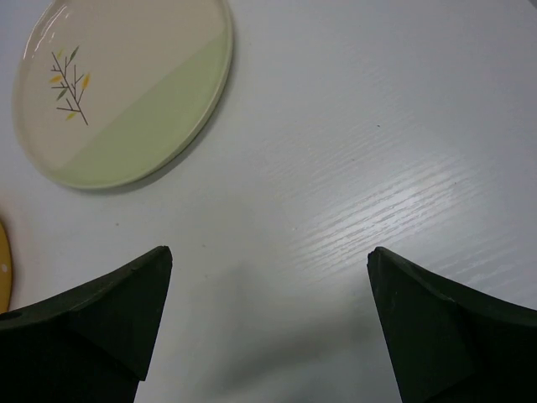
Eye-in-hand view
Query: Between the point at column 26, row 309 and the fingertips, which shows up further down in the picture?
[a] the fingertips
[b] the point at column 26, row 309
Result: b
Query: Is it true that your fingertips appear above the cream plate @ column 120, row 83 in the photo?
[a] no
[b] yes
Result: a
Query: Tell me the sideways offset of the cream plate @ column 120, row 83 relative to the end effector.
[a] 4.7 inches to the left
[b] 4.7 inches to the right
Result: a
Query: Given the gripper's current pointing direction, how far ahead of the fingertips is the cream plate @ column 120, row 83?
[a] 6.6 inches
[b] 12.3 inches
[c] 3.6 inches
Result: a
